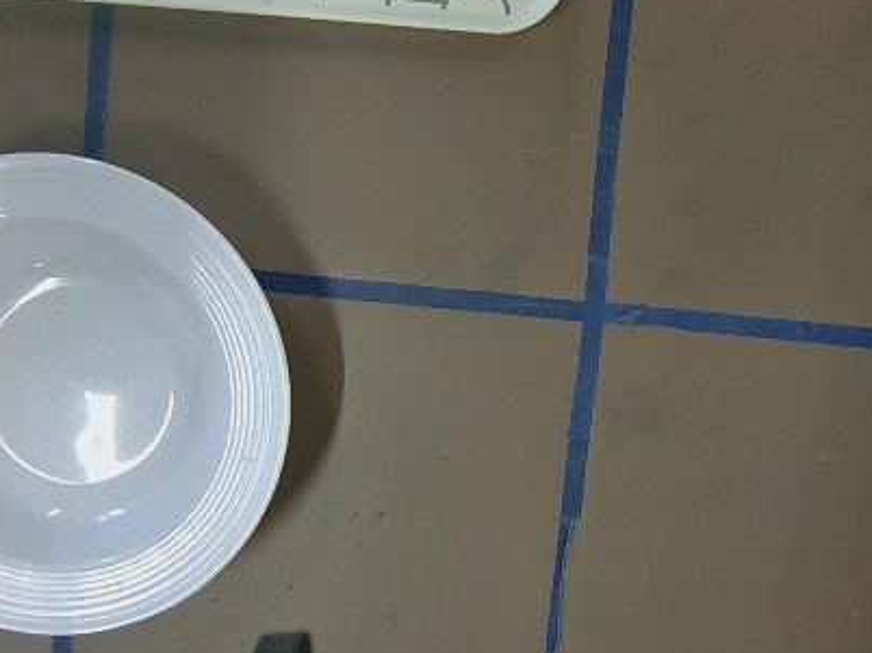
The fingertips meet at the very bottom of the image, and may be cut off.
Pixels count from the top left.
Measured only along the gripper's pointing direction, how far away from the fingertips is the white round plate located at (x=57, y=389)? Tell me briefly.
Approx. 32.6 cm.
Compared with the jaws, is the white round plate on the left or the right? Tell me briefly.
Should be left.
